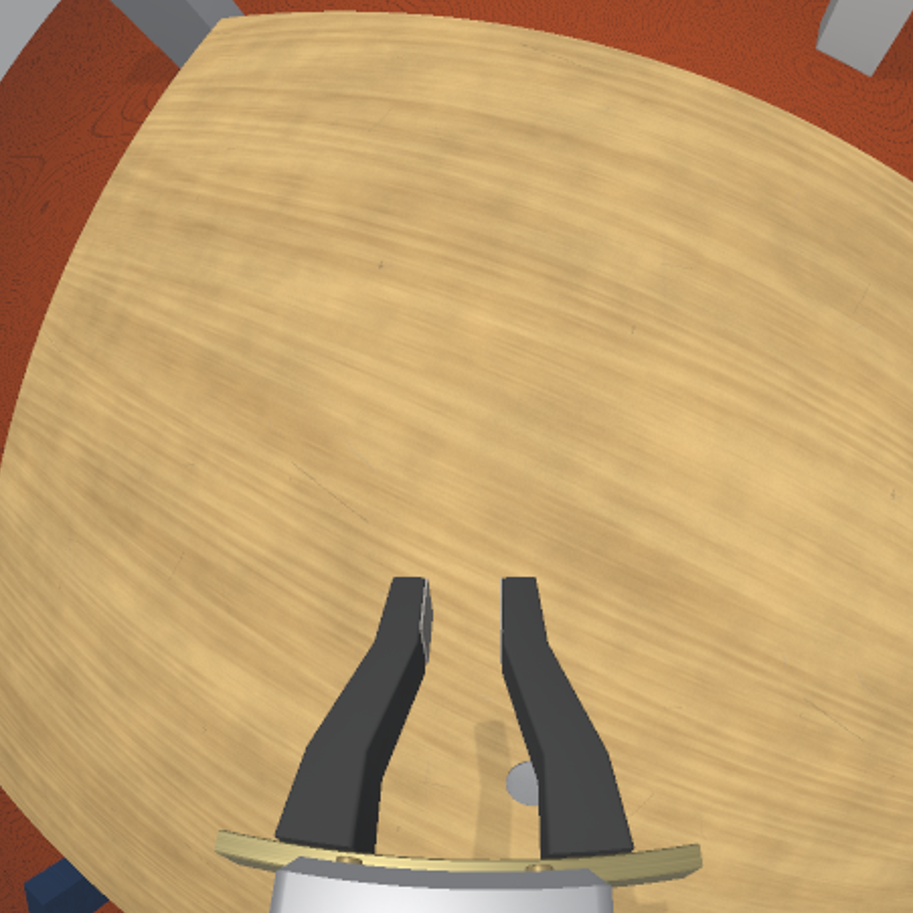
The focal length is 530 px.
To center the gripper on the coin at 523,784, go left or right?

Right

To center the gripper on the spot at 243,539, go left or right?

Left

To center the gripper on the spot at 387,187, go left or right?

Left

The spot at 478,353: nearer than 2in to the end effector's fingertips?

No

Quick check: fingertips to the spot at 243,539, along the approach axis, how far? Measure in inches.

~2.9in

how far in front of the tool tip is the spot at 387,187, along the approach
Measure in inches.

~7.2in

